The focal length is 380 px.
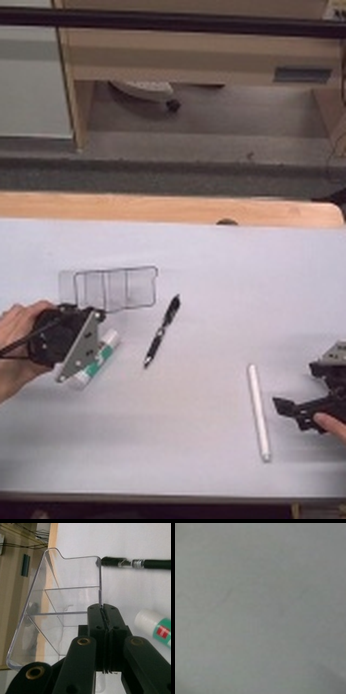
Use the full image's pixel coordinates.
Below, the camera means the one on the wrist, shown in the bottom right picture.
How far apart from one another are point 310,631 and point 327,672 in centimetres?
1.4

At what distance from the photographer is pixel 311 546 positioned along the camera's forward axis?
0.476ft

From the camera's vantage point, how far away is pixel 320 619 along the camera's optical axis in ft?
0.428

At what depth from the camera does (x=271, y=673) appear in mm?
120

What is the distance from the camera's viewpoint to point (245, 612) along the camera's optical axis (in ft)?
0.426

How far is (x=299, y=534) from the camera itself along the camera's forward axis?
0.148 m

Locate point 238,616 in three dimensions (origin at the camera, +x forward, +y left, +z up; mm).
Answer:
(129, 8, -3)

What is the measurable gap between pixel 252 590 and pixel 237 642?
0.067ft

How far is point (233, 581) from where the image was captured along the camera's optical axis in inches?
5.34

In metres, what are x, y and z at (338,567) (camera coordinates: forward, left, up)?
(0.141, -0.025, 0.014)

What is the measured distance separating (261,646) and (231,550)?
0.039 metres

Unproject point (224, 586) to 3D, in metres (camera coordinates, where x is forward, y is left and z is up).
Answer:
(0.134, 0.013, 0.008)

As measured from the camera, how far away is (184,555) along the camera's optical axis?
0.140 m

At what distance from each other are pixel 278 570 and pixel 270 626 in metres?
0.022

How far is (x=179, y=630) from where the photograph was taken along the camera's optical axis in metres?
0.125

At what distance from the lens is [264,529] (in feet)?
0.486

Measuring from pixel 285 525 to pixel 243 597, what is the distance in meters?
0.035
